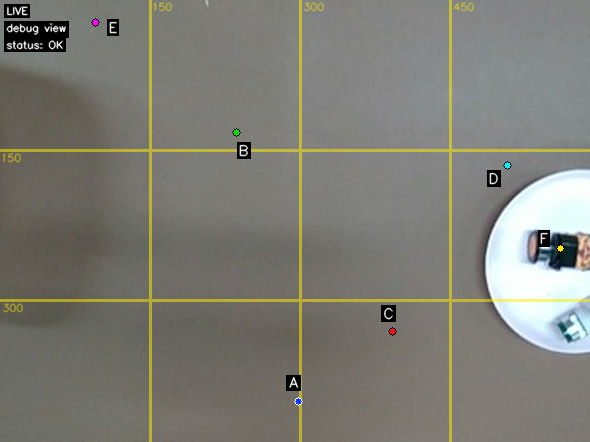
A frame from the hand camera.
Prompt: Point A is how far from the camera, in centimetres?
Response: 67 cm

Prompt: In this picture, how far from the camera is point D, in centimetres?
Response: 61 cm

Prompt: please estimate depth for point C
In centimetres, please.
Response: 65 cm

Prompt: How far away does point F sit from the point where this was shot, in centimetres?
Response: 59 cm

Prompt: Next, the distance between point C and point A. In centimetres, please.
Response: 13 cm

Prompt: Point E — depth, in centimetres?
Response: 66 cm

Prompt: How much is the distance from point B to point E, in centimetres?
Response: 17 cm

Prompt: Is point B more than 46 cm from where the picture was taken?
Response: yes

